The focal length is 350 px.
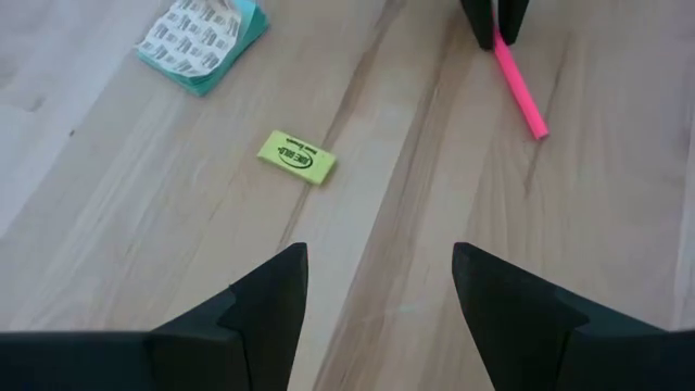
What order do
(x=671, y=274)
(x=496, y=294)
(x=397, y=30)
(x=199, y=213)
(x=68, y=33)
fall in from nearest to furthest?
(x=496, y=294) → (x=671, y=274) → (x=199, y=213) → (x=397, y=30) → (x=68, y=33)

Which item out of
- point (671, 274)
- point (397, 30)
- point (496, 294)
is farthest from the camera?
point (397, 30)

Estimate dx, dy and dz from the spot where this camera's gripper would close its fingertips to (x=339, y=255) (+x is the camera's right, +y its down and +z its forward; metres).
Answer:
(-0.016, 0.012, 0.083)

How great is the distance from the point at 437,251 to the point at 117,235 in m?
0.197

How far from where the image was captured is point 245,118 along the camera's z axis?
0.773 feet

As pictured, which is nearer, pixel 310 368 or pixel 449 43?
pixel 310 368

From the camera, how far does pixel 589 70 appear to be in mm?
203

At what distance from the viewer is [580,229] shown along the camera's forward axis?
0.573 feet

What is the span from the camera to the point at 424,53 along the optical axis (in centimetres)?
22.8

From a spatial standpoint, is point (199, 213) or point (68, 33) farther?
point (68, 33)

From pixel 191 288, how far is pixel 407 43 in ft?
0.670

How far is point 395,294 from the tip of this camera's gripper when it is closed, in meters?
0.078

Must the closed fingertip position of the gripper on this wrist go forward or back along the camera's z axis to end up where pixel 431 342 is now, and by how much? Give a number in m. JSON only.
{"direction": "forward", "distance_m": 0.060}

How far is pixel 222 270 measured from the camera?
0.661ft

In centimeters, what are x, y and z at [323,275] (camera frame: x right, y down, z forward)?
(-1.5, 4.1, 19.0)

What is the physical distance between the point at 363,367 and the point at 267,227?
0.092 m

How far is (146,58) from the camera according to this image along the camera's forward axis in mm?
262

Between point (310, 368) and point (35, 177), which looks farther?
point (35, 177)

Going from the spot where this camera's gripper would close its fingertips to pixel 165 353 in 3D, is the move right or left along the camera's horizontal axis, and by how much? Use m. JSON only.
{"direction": "left", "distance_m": 0.031}

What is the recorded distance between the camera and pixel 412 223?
0.191 metres

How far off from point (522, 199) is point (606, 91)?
0.082 meters

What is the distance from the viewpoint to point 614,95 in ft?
0.642

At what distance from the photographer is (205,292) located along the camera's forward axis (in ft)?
0.652

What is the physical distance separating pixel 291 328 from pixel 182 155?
187 millimetres

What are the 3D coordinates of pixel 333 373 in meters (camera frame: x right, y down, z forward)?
(-0.008, 0.086, 0.173)

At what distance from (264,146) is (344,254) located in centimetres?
8.6

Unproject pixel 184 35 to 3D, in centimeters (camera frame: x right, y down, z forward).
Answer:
(-12.3, -12.1, 25.9)
